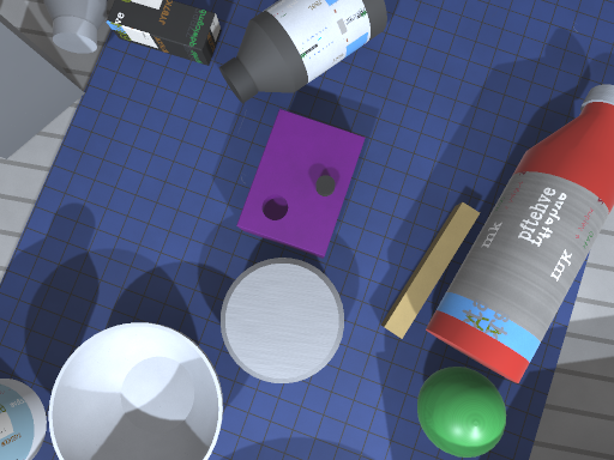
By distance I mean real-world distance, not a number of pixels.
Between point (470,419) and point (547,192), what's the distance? 15 centimetres
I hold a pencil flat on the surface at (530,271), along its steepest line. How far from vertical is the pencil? 82 degrees
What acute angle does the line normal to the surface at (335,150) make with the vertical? 0 degrees
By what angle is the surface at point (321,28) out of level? 30 degrees
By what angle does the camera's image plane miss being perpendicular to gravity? 7 degrees
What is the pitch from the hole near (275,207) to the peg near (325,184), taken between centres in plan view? 4 centimetres
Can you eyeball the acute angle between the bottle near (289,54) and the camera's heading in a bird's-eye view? 56 degrees
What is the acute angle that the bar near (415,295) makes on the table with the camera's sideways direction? 57 degrees
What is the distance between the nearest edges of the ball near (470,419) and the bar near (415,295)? 3 centimetres
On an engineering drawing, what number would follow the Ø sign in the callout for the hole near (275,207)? 2 centimetres
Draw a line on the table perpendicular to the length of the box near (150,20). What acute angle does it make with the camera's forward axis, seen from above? 18 degrees
